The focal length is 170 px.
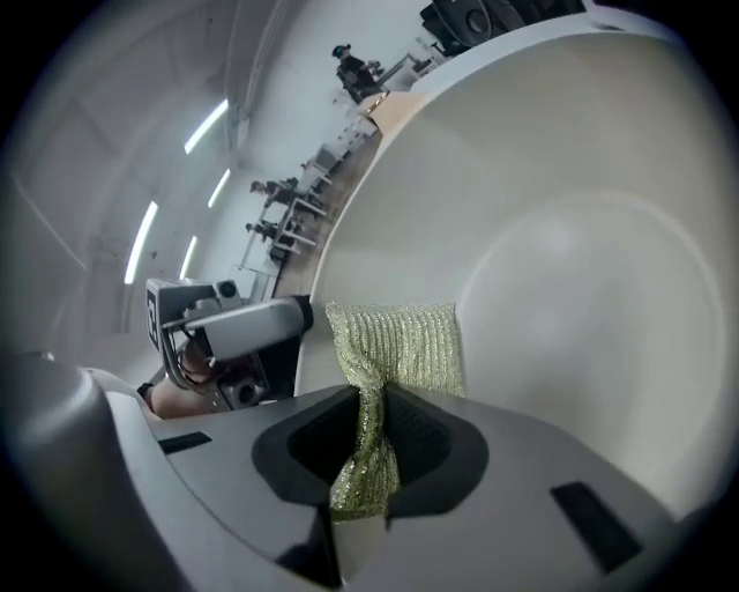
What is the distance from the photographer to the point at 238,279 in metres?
4.554

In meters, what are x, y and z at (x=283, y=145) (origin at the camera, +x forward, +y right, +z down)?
(3.425, -2.424, -3.977)

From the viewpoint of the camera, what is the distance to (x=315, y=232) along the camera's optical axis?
3.490 meters

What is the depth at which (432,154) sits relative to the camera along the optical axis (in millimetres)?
108

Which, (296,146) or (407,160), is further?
(296,146)

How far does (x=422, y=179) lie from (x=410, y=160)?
18mm

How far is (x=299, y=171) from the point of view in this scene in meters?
4.253

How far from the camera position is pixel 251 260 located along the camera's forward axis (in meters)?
4.717

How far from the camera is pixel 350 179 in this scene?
2.909m

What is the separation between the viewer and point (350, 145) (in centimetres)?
334.3

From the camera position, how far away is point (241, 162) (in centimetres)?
386.0

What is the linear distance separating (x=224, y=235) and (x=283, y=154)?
9.587 ft

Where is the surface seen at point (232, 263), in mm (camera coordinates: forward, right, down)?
(4412, -4356, -1018)

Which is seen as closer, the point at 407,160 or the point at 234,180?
the point at 407,160

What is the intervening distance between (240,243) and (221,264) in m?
0.871

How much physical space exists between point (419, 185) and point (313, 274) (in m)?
2.956

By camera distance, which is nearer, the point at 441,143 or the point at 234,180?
the point at 441,143
